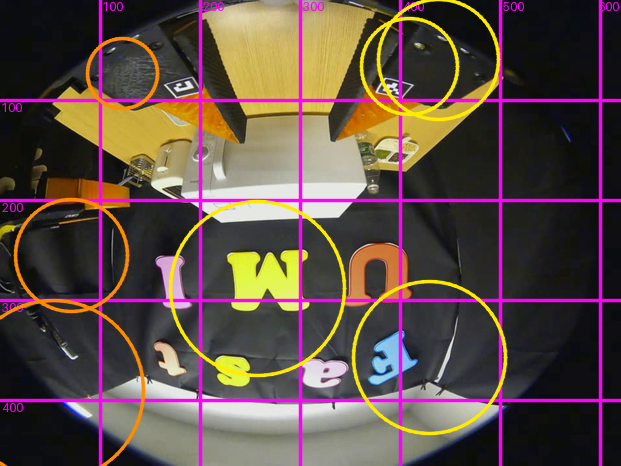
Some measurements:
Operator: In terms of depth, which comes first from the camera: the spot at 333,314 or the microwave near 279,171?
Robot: The microwave near 279,171.
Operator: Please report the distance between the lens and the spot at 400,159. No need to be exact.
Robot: Around 66cm.
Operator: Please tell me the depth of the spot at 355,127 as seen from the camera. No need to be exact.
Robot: Around 12cm.
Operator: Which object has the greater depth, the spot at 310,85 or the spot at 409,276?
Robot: The spot at 409,276.
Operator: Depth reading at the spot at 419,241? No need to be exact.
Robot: Around 80cm.
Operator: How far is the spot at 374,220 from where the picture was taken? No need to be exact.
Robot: Around 83cm.
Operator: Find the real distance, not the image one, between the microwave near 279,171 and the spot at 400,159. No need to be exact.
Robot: Around 50cm.
